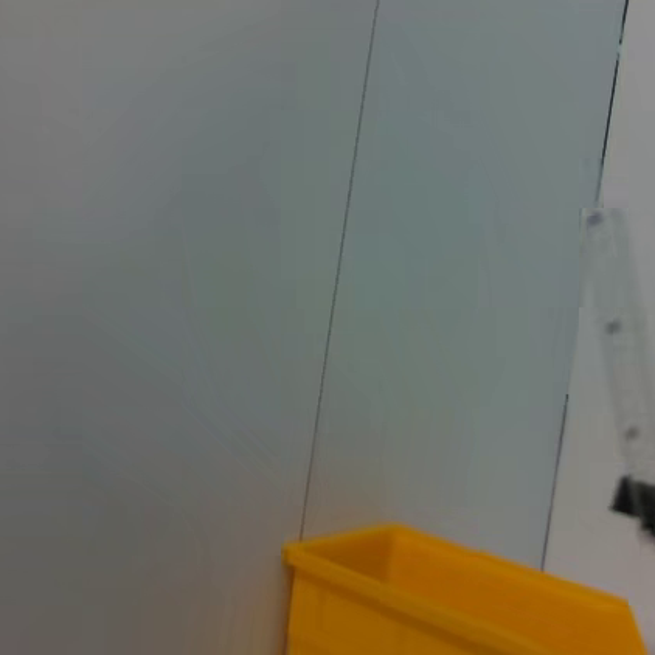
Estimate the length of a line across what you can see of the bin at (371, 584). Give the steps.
Actual size ≈ 20.0 cm
Edge pixels: (292, 590), (593, 590)
Size in pixels = 593 - 292 = 301 px
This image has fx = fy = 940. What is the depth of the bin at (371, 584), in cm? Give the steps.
Depth = focal length * actual size / size in pixels = 940 * 20.0 / 301 = 62.5 cm
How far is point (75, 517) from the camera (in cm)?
49.8
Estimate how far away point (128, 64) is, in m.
0.490
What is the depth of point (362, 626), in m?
0.595
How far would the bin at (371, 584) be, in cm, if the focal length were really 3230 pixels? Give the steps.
Depth = focal length * actual size / size in pixels = 3230 * 20.0 / 301 = 214.6 cm
